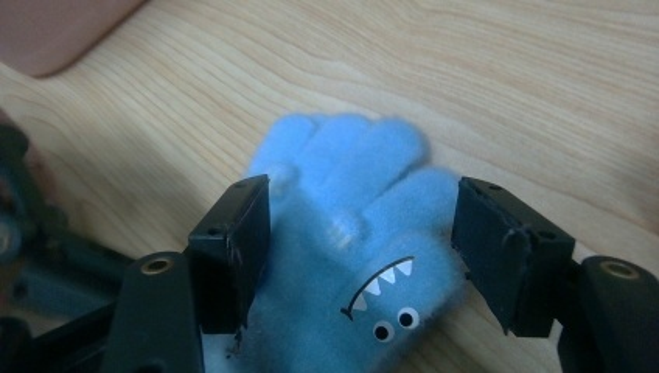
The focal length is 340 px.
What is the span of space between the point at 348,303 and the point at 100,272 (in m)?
0.06

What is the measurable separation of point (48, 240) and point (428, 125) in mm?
129

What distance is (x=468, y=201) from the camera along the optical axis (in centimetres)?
8.7

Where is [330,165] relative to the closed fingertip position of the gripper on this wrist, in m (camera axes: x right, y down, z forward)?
(-0.008, -0.014, 0.015)

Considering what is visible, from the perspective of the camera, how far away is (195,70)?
18.2 centimetres

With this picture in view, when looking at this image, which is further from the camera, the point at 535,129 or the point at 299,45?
the point at 299,45

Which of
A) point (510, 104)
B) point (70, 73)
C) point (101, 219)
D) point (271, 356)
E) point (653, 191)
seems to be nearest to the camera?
point (271, 356)

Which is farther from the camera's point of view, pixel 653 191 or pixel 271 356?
pixel 653 191

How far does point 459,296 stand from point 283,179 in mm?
69

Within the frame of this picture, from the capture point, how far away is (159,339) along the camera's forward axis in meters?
0.05

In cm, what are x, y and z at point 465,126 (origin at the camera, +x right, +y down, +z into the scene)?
(5.3, -2.3, 13.2)

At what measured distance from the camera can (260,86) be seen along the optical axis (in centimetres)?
16.6

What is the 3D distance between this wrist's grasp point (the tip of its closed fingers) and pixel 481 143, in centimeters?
5.5

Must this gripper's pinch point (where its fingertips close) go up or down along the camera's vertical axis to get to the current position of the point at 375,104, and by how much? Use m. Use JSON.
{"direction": "up", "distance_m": 0.042}

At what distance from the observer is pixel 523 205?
0.08 m

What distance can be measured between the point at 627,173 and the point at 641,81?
40 mm

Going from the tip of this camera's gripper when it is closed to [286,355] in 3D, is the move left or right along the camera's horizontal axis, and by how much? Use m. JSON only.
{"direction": "left", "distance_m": 0.020}

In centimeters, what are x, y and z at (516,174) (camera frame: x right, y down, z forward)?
(6.7, -0.4, 11.9)

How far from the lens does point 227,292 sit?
6.9 cm

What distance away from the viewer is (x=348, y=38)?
0.546 feet

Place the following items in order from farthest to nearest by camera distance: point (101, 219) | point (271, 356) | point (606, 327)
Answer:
point (101, 219)
point (271, 356)
point (606, 327)

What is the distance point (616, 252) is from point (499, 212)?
5.8cm

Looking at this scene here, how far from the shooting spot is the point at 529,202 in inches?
4.49

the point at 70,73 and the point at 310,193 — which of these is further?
the point at 70,73

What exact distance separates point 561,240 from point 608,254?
0.06m

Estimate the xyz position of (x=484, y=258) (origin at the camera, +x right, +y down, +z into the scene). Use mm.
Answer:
(37, 17, 81)

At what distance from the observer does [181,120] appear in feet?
0.55
